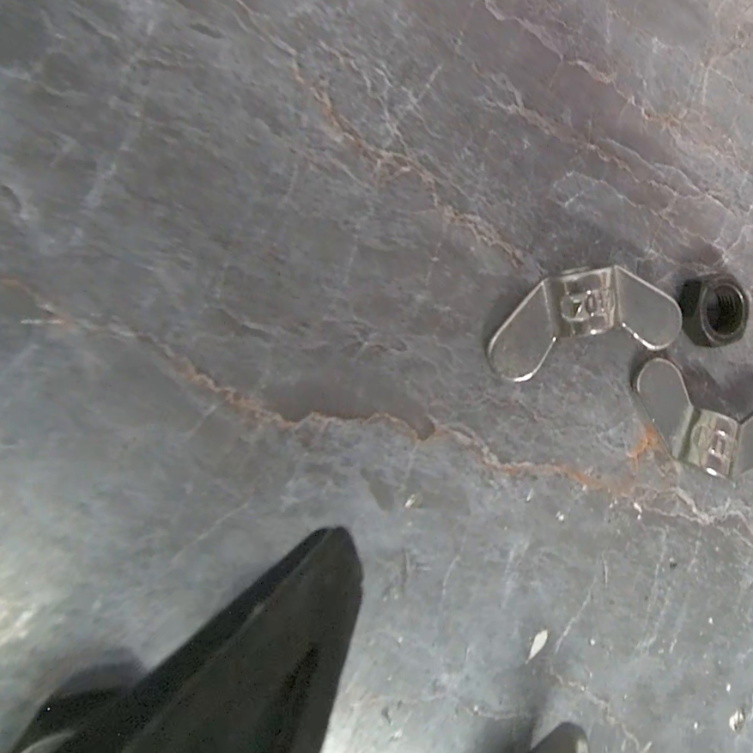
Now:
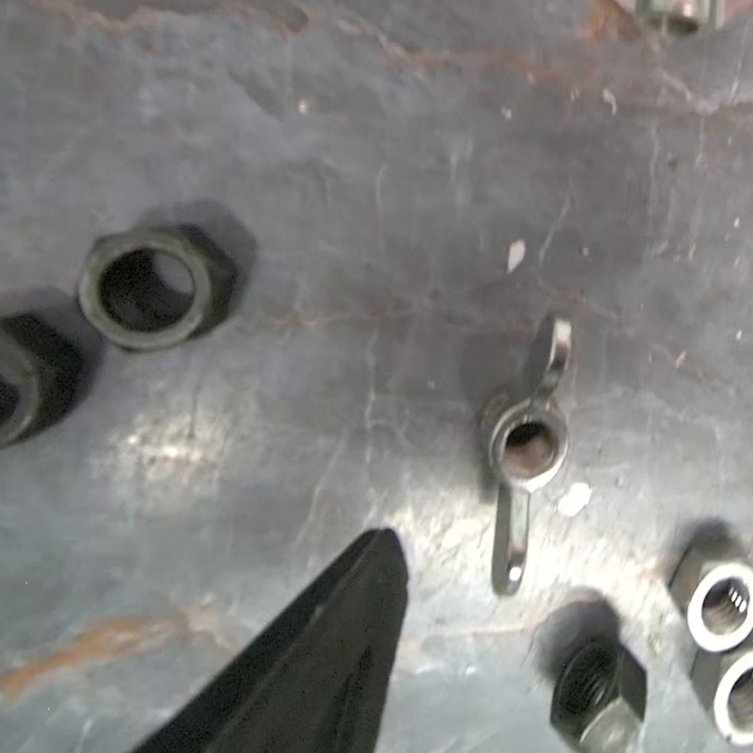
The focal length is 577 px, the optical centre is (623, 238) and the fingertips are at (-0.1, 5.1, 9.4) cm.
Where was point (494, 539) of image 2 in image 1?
out of view
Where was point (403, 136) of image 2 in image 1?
[478, 532]
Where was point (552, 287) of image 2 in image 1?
[560, 674]
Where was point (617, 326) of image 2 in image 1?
[603, 714]
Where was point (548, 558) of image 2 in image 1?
out of view
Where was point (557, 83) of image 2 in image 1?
[602, 493]
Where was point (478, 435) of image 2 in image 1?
out of view
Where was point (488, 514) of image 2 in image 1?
out of view
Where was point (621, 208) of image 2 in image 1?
[627, 603]
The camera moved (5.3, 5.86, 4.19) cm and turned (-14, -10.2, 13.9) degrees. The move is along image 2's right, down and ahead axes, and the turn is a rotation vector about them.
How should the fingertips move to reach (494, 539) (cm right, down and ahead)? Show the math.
Match in image 1: out of view, so can't triangulate
Estimated depth ~ 12.7 cm
Right of the camera ~ -2.9 cm
Down from the camera ~ 6.2 cm
From the fingertips = (right, down, depth) - fingertips = (-2.9, 6.2, 12.7) - (-0.1, 5.1, 9.4) = (-2.8, 1.1, 3.3) cm
If I closed now, would that point be between the fingertips? no
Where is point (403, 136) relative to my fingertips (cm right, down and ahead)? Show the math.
Match in image 1: (478, 532)
Lens distortion: small, but non-square pixels can throw off triangulation
Estimated depth ~ 12.8 cm
Right of the camera ~ -4.9 cm
Down from the camera ~ -2.1 cm
From the fingertips = (right, down, depth) - fingertips = (-4.9, -2.1, 12.8) - (-0.1, 5.1, 9.4) = (-4.8, -7.2, 3.4) cm
If I closed now, would that point be between the fingertips? no
